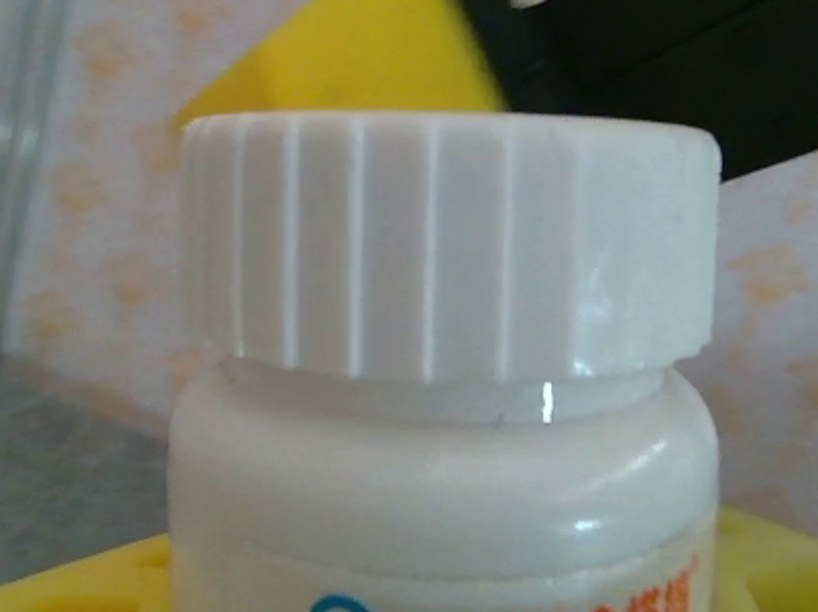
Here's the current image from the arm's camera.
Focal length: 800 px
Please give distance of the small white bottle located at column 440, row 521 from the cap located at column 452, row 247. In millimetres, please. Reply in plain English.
The distance from the small white bottle located at column 440, row 521 to the cap located at column 452, row 247 is 16 mm.
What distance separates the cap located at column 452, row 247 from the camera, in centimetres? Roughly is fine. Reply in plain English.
The depth of the cap located at column 452, row 247 is 5 cm.
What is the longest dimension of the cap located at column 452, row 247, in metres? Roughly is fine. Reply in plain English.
Along its longest axis, the cap located at column 452, row 247 measures 0.04 m.
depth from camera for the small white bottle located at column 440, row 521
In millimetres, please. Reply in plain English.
The small white bottle located at column 440, row 521 lies at roughly 48 mm from the camera.
